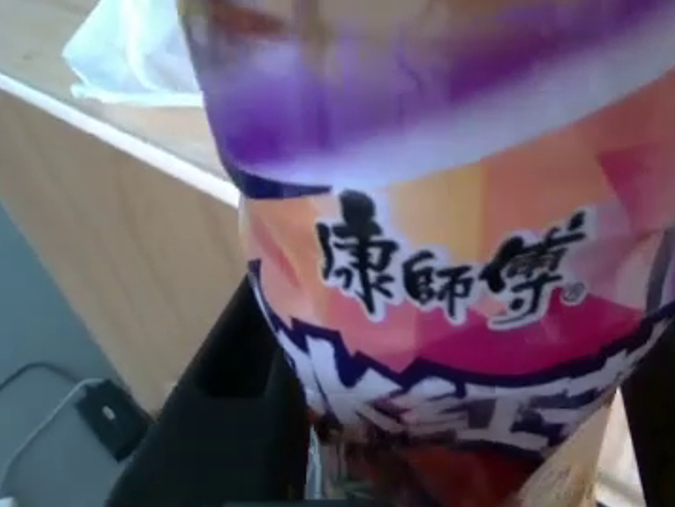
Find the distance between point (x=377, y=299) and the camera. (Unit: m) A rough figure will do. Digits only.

0.07

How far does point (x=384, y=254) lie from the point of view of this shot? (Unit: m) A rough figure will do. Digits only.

0.06

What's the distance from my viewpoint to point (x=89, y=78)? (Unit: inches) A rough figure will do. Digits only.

19

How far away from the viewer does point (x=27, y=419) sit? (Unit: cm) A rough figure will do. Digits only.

140

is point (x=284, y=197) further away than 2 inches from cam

yep

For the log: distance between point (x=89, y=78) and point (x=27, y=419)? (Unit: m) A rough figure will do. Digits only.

1.13

